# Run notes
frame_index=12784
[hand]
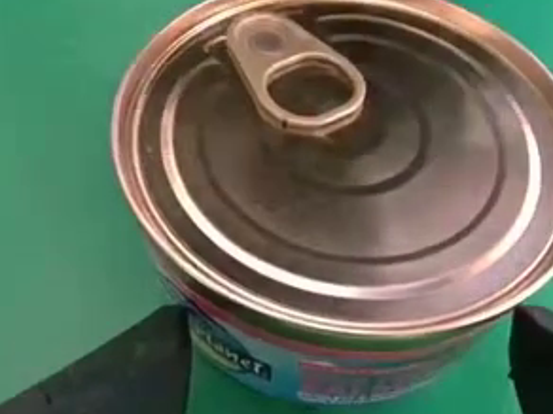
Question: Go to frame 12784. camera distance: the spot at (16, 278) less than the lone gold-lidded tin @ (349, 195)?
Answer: no

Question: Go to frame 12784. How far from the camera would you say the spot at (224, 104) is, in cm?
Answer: 10.8

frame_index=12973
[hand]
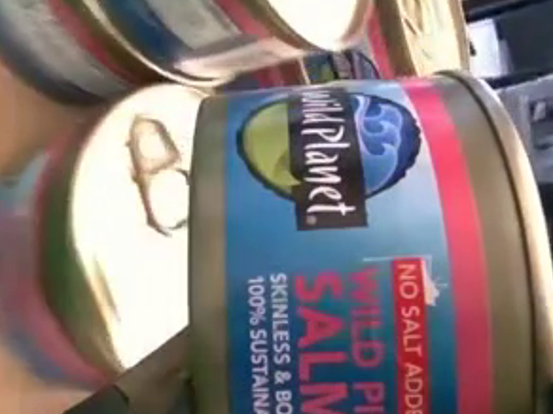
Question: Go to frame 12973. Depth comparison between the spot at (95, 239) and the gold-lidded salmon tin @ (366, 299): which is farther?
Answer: spot at (95, 239)

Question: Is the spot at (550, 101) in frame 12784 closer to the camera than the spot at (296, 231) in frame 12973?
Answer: no

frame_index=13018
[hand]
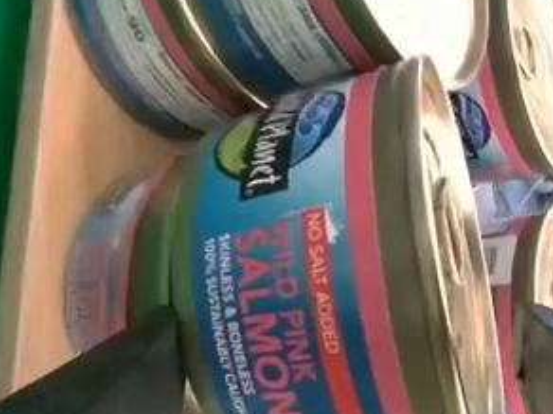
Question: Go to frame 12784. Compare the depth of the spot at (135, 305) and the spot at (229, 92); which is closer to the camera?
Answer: spot at (229, 92)

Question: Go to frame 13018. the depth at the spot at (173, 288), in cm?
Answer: 10.8

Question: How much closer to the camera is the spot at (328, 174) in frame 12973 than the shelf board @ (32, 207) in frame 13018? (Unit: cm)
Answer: 6.8

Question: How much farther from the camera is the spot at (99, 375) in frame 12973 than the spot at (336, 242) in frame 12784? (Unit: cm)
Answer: 4.7

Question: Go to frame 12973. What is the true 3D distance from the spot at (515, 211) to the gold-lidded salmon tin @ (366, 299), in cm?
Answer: 2.4

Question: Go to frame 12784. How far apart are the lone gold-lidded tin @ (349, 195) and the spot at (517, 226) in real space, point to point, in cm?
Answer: 2.7

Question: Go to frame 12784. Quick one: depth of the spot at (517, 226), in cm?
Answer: 9.6

